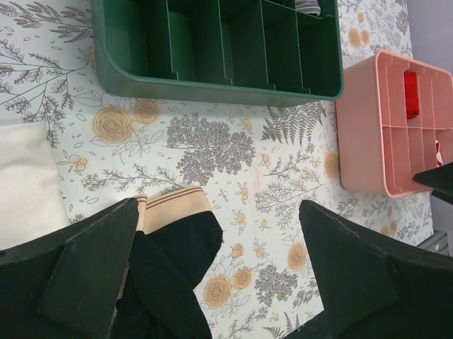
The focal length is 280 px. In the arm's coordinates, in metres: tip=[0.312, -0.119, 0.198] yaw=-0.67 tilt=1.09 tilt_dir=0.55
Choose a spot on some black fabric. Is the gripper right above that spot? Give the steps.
Black fabric: pixel (170, 259)
Going straight down, the gripper lands at: (147, 202)
Error right in the picture ≈ 0.028 m
Error up in the picture ≈ -0.054 m
Picture right, in the arm's axes = (cos(yaw), sin(yaw)) = (cos(-0.67), sin(-0.67)) = (0.784, -0.621)
Picture up, in the arm's axes = (-sin(yaw), cos(yaw)) = (0.621, 0.784)
Move = error right × picture right + error up × picture up = 0.028 × (0.784, -0.621) + (-0.054) × (0.621, 0.784) = (-0.012, -0.060) m
New position = tip + move = (0.312, -0.119) + (-0.012, -0.060) = (0.300, -0.179) m
Length of the move = √((-0.012)² + (-0.060)²) = 0.061 m
Lined up (within 0.02 m)? 0.061 ≥ 0.02, so no
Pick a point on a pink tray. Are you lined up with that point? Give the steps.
Pink tray: pixel (373, 151)
Going straight down, the gripper lands at: (147, 202)
Error right in the picture ≈ 0.350 m
Error up in the picture ≈ 0.080 m
Picture right, in the arm's axes = (cos(yaw), sin(yaw)) = (cos(-0.67), sin(-0.67)) = (0.784, -0.621)
Picture up, in the arm's axes = (-sin(yaw), cos(yaw)) = (0.621, 0.784)
Move = error right × picture right + error up × picture up = 0.350 × (0.784, -0.621) + 0.080 × (0.621, 0.784) = (0.324, -0.155) m
New position = tip + move = (0.312, -0.119) + (0.324, -0.155) = (0.636, -0.274) m
Length of the move = √(0.324² + (-0.155)²) = 0.359 m
Lined up (within 0.02 m)? 0.359 ≥ 0.02, so no
